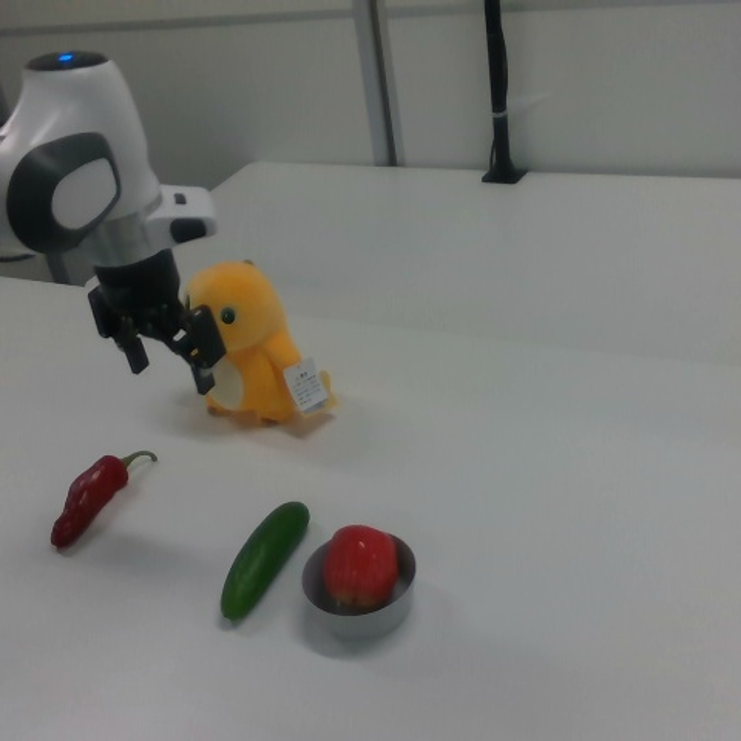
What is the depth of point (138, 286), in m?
0.886
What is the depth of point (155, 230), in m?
0.858
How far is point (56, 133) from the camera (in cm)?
75.0
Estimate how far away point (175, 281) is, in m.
0.918
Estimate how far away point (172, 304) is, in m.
0.918
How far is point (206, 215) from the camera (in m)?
0.870
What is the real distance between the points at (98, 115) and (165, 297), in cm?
19.4
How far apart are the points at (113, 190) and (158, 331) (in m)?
0.180
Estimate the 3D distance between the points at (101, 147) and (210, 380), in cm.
28.3
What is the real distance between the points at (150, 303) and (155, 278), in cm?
2.6
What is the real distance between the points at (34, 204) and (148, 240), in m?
0.142
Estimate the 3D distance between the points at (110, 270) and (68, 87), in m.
0.183
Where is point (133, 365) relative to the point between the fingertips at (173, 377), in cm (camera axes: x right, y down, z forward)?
-4.5, -1.3, 0.6
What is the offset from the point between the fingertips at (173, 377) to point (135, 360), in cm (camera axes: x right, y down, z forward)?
-4.3, -1.8, 0.7
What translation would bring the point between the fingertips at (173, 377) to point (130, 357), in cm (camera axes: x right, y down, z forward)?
-4.6, -2.1, -0.1
